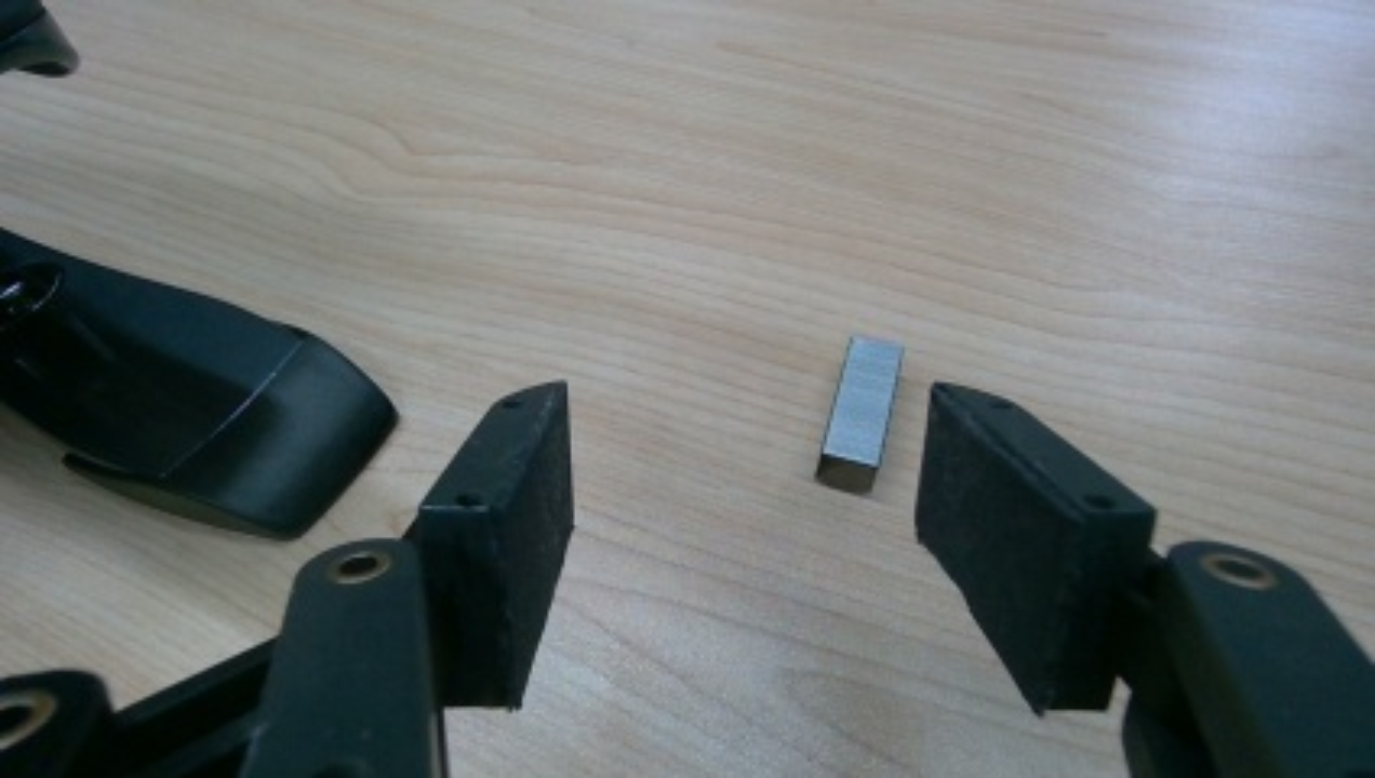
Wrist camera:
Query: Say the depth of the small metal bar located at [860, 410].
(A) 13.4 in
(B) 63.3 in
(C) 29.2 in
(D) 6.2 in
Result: (D) 6.2 in
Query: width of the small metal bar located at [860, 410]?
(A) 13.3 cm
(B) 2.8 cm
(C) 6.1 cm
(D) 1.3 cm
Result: (D) 1.3 cm
